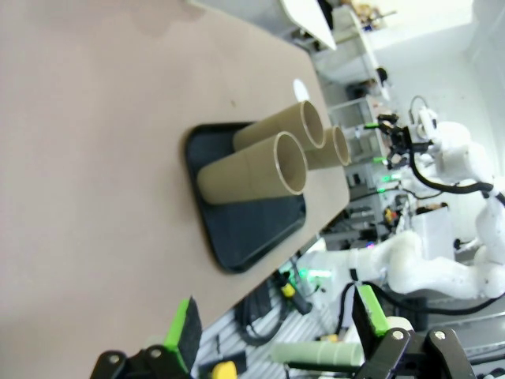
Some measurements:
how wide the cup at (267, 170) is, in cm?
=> 7.2
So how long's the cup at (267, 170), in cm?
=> 16.8
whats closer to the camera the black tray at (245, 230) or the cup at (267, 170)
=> cup
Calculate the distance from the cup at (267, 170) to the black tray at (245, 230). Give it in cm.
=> 19.5
